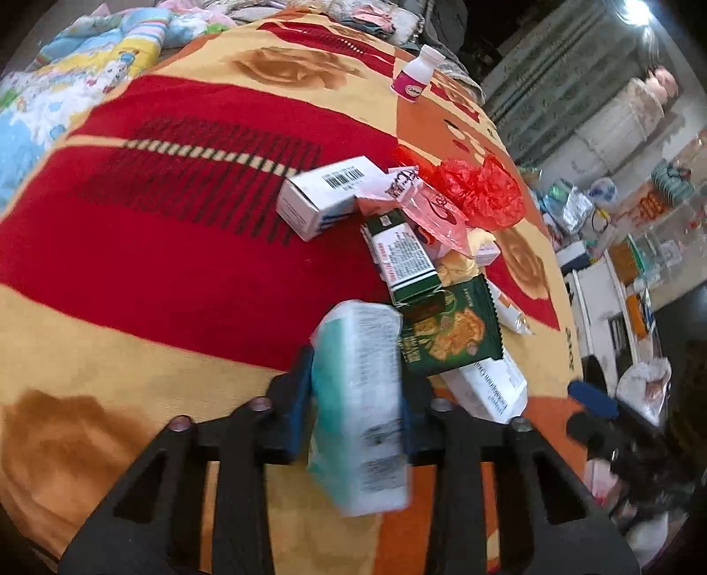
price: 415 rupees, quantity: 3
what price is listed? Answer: the listed price is 415 rupees.
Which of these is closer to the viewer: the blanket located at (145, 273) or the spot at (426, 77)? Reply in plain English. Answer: The closer one is the blanket located at (145, 273).
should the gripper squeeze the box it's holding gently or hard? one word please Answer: gently
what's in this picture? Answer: a dark gripper is holding a white and teal box over a patterned bed cover, with small boxes, packets and a red plastic bag lying on it and a cluttered room behind.
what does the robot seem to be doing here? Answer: it seems to be picking up or moving a small box from a pile of items on a bed.
